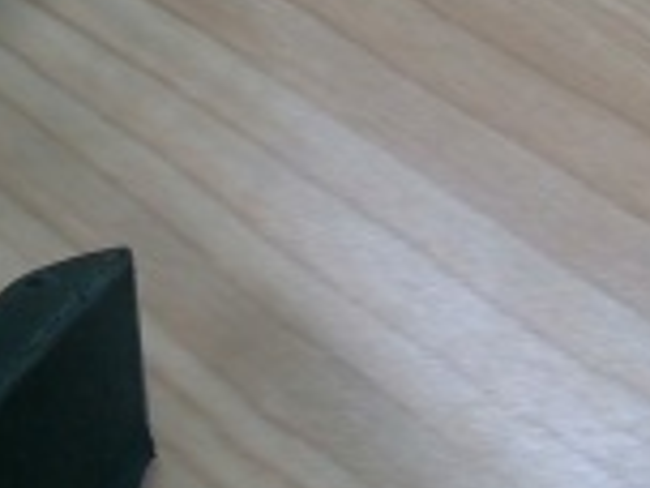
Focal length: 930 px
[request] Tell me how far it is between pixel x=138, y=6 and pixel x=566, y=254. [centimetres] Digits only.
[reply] 6.8
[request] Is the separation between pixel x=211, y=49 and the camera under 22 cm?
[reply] Yep
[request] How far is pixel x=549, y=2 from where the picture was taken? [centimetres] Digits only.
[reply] 12.2
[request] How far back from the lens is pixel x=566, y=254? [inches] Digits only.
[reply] 4.2
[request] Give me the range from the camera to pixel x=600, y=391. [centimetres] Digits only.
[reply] 10.0
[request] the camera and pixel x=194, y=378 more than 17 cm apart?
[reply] Nope
